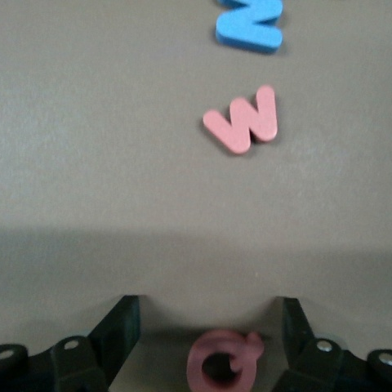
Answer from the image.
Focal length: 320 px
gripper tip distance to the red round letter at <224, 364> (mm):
28
